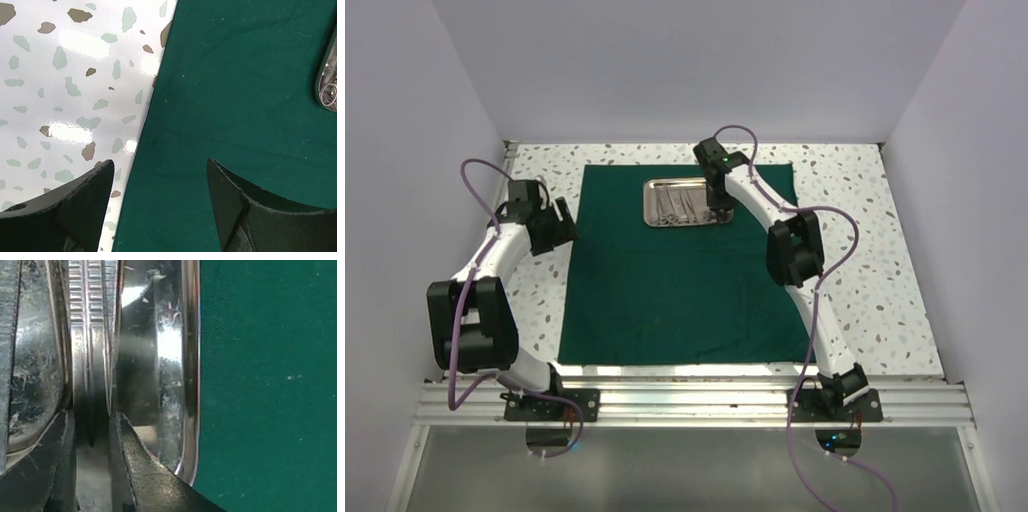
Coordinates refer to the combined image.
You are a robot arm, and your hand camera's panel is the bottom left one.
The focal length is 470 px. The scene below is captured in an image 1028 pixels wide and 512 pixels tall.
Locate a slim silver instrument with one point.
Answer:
(91, 288)

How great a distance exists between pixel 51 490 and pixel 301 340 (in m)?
0.101

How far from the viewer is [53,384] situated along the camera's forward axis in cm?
14.0

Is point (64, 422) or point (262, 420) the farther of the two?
point (262, 420)

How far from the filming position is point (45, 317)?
0.427 ft

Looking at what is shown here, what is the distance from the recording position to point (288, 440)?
0.563ft

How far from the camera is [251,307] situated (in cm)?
14.6

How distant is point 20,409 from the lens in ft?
0.462

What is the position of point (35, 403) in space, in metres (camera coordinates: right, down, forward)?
(-0.041, 0.006, 0.141)

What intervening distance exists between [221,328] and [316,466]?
0.220ft

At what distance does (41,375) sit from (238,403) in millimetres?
65

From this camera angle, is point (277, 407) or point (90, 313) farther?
point (277, 407)

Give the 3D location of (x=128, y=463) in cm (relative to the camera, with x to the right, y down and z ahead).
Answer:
(-0.9, 1.6, 10.0)

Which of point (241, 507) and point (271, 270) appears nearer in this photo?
point (271, 270)

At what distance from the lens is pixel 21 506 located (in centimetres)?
7.4

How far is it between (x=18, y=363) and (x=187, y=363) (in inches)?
2.01

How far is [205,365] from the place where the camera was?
0.497 feet

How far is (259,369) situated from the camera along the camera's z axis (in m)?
0.157
